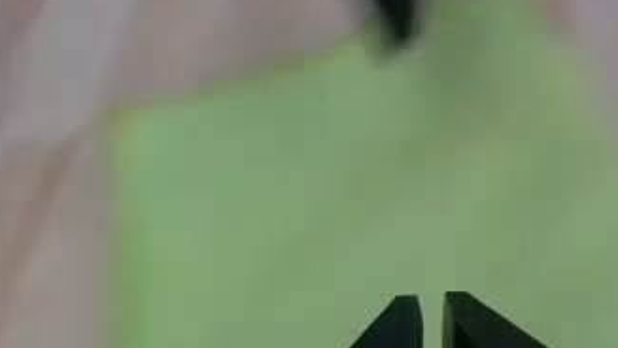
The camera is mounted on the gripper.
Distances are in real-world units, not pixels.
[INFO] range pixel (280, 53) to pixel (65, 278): 11 centimetres
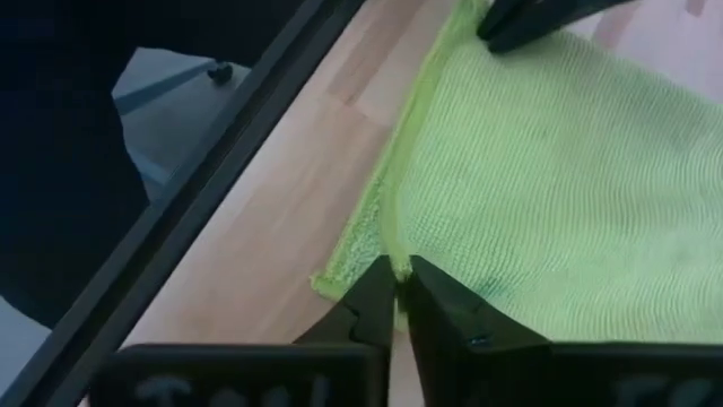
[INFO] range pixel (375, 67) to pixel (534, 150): 7 centimetres
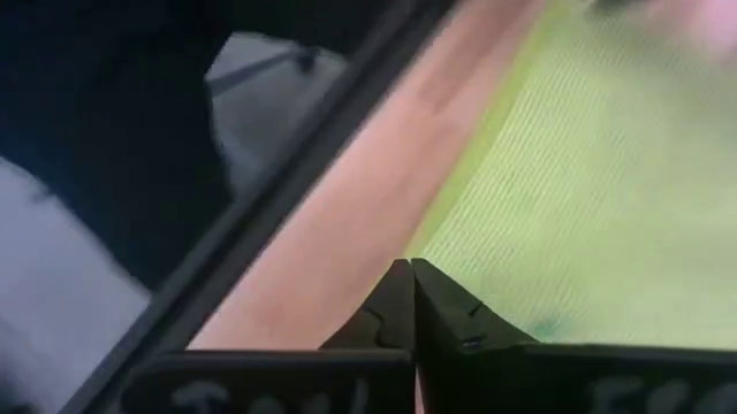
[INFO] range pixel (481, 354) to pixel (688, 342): 12 centimetres
